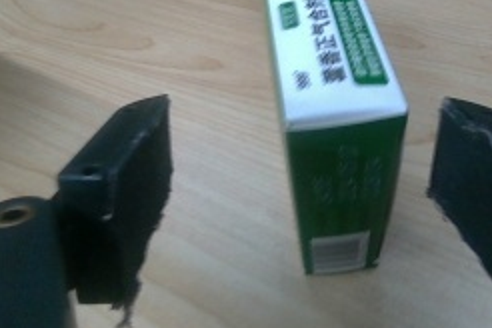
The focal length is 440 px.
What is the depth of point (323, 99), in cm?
9.7
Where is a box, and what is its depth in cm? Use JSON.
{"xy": [341, 97], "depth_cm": 9.7}
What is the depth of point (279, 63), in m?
0.107
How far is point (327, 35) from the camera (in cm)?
11.0
